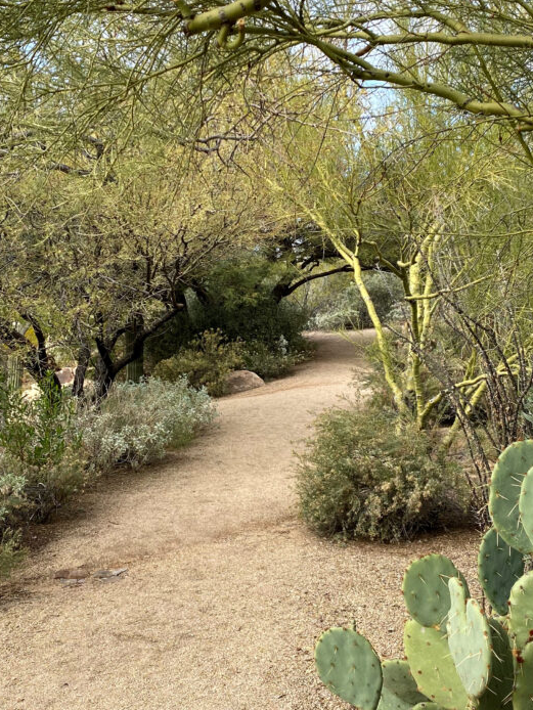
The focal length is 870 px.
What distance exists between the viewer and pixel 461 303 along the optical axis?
7.44 metres

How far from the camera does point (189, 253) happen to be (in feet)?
36.1

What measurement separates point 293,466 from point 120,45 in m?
5.23

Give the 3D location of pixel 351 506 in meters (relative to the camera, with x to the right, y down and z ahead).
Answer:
(0.67, 1.20, 6.97)

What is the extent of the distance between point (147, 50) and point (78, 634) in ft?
11.6

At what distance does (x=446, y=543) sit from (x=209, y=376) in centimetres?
1042

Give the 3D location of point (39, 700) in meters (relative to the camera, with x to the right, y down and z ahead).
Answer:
(-1.16, 1.77, 4.51)

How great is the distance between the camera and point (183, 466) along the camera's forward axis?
10050 mm

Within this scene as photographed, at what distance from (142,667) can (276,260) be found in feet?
47.4

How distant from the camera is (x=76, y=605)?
5.87 metres

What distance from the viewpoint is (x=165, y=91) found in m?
4.10

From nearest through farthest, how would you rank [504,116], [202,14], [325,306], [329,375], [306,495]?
[202,14], [504,116], [306,495], [329,375], [325,306]

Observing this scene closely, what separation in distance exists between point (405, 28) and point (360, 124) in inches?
112

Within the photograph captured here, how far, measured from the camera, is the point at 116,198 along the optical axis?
30.8 ft

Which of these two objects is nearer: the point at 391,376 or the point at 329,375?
the point at 391,376

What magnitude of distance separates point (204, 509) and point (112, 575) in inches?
71.5

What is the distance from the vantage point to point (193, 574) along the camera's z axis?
640cm

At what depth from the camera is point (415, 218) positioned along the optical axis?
8.65 meters

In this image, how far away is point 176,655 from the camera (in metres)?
4.93

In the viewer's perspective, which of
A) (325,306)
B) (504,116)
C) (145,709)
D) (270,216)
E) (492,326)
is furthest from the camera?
(325,306)

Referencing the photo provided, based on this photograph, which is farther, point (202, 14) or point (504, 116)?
point (504, 116)

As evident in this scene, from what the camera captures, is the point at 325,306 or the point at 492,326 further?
the point at 325,306

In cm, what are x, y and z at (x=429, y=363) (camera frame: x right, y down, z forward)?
(112, 6, 603)
